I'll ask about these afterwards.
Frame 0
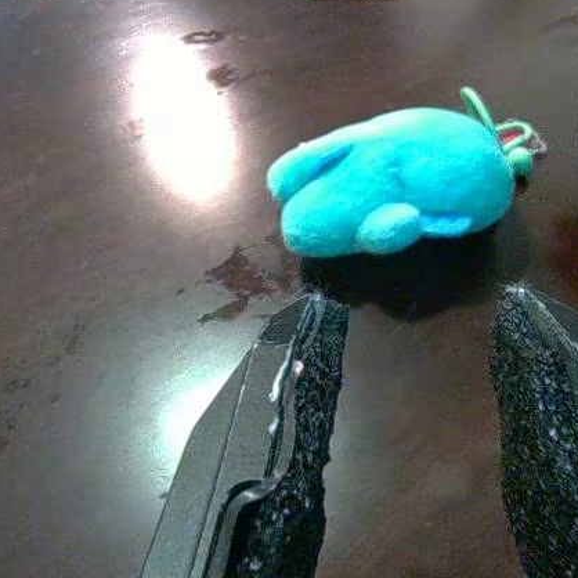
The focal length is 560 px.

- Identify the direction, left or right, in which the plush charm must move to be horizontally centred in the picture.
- left
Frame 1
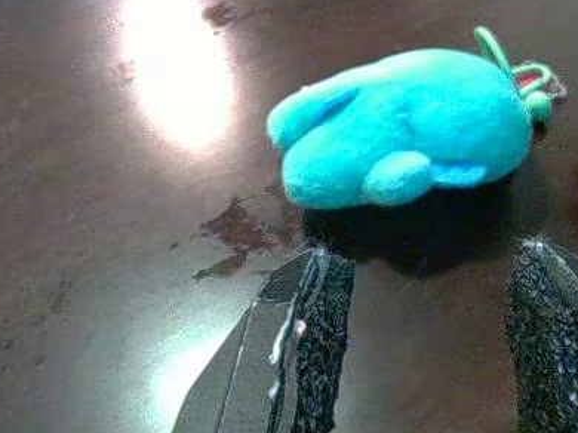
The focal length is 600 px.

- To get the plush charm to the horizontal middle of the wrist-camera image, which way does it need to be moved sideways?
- left
